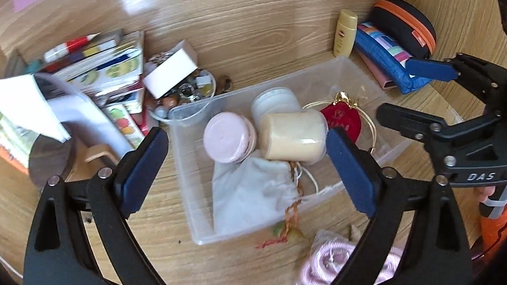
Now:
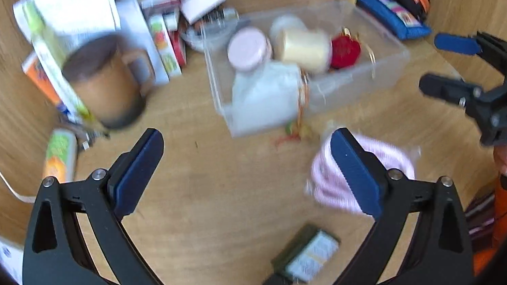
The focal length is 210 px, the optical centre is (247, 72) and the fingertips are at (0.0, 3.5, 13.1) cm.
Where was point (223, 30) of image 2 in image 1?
[196, 110]
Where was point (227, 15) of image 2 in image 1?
[201, 85]
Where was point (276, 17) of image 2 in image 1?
[259, 94]
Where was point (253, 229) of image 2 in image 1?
out of view
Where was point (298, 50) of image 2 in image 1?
[287, 142]
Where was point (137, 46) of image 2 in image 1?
[98, 139]
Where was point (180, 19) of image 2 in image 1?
[145, 96]
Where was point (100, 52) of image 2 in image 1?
[59, 159]
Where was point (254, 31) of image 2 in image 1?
[233, 118]
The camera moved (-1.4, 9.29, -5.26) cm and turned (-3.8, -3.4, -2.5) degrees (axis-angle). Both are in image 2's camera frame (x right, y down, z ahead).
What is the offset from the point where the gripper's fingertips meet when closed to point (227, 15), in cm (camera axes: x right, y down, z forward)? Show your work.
In image 1: (201, 85)
Lens distortion: small
Without the rotation = (201, 85) rotated by (3.8, 3.4, 2.5) degrees = (214, 69)
Shift in y = 69 - 15 = 54 px
Pixels from centre = 69 - 72 = -3 px
Depth = (focal length * move down - pixels from centre * move ahead) / shift = (210 * 9.29 - (-3) * (-5.26)) / 54 = (1950.9 - 15.78) / 54 = 1935.12 / 54 = 35.8 cm
Right of the camera: about -3.6 cm
Down from the camera: about -10.0 cm
From the fingertips = (right, down, depth) - fingertips = (-3.6, -10.0, 35.8) - (0.0, 3.5, 13.1) = (-3.6, -13.5, 22.7) cm
Is that point where the fingertips would close? no
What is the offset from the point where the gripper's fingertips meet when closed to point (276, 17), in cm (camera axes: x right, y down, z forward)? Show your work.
In image 1: (259, 94)
Lens distortion: small
Without the rotation = (259, 94) rotated by (3.8, 3.4, 2.5) degrees = (271, 81)
Shift in y = 81 - 17 = 64 px
Pixels from centre = 81 - 72 = 9 px
Depth = (focal length * move down - pixels from centre * move ahead) / shift = (210 * 9.29 - 9 * (-5.26)) / 64 = (1950.9 - (-47.34)) / 64 = 1998.24 / 64 = 31.2 cm
Right of the camera = (x - centre x) * depth / focal length = (276 - 247) * 31.2 / 210 = 4.3 cm
Down from the camera = (y - centre y) * depth / focal length = (17 - 72) * 31.2 / 210 = -8.2 cm
From the fingertips = (right, down, depth) - fingertips = (4.3, -8.2, 31.2) - (0.0, 3.5, 13.1) = (4.3, -11.7, 18.1) cm
Is that point where the fingertips would close? no
